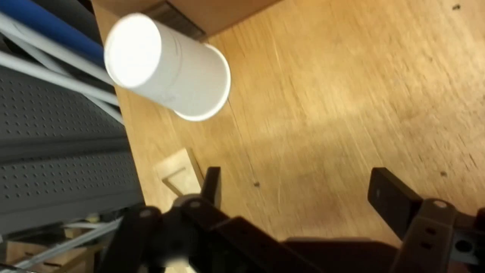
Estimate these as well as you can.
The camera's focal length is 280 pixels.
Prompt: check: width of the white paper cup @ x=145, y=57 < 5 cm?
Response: no

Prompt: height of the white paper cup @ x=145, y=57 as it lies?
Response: I'd say 11.3 cm.

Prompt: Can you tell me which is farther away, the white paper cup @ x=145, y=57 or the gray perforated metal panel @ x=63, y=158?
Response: The gray perforated metal panel is farther.

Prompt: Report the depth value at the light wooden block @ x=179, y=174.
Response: Roughly 32.4 cm.

